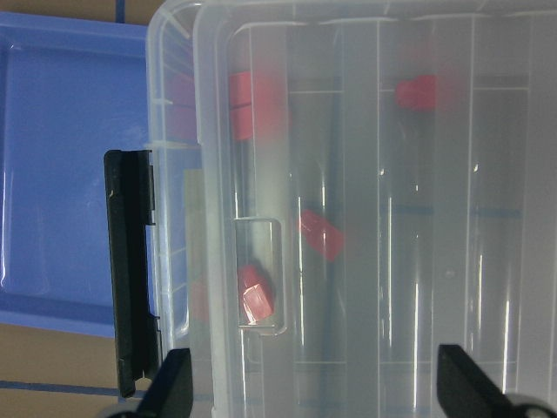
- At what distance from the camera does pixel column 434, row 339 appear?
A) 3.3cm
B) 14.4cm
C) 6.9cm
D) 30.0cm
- D)
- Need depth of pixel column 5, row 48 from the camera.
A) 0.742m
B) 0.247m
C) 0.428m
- C)
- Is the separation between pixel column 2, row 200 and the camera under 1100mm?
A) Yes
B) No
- A)
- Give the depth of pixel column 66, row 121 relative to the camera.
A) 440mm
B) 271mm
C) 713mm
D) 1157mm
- A)
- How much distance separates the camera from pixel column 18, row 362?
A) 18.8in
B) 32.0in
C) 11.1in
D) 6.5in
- A)
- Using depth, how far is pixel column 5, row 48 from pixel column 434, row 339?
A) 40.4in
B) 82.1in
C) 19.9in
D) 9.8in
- C)
